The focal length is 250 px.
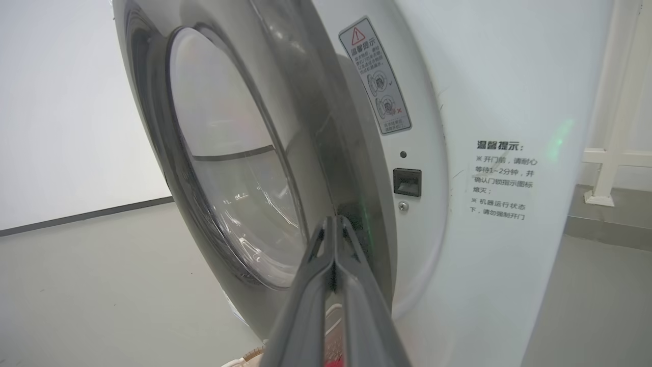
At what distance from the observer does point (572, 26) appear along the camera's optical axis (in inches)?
4.34

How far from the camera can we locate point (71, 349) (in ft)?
2.190

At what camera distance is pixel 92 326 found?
2.422 feet

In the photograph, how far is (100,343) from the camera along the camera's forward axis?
26.61 inches

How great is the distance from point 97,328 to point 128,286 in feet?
0.569

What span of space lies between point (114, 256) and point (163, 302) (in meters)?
0.470

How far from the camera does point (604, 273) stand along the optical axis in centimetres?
61.6

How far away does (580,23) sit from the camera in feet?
0.355

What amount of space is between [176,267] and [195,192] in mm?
740

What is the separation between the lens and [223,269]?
386mm

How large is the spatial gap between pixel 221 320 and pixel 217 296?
98 mm

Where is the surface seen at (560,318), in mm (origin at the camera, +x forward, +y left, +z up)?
(541, -533, -313)

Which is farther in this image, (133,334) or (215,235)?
(133,334)

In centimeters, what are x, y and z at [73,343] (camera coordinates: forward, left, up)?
(68.5, 73.5, -47.4)

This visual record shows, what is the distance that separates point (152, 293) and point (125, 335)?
0.508 ft

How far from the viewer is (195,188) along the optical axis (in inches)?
15.16

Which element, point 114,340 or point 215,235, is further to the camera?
point 114,340

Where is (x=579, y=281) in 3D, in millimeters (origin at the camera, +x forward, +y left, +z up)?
(611, -654, -258)

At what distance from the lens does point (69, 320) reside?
76.2cm

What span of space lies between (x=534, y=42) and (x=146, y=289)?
1135 millimetres
